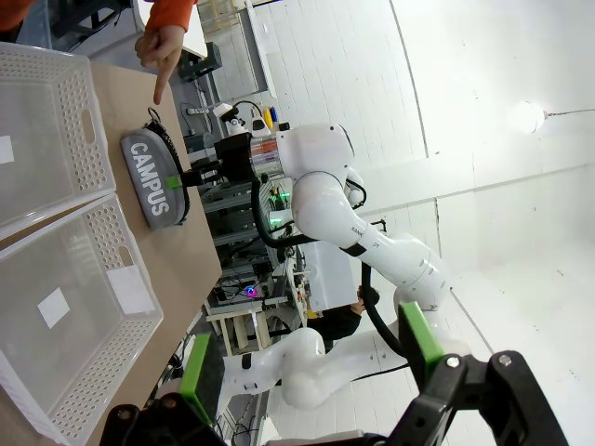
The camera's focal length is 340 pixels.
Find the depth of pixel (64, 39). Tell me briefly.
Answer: Pixel (64, 39) sits about 1.34 m away.
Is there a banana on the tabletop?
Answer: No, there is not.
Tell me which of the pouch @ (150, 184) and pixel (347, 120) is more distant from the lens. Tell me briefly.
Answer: Pixel (347, 120) is farther.
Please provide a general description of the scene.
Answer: A white robot arm extends over a brown tabletop, with its gripper at a grey pouch bearing the word CAMPUS, while a person's hand points towards the pouch. Two pale plastic bins stand on the table. The background is a cluttered workspace with white walls, and the view is rotated sideways.
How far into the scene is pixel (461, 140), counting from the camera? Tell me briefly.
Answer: 3.72 m or so.
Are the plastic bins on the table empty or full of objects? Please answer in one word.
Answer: Empty
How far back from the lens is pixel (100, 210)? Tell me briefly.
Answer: It's 0.45 m away.
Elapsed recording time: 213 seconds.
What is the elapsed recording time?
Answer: The elapsed recording time is 213 seconds.
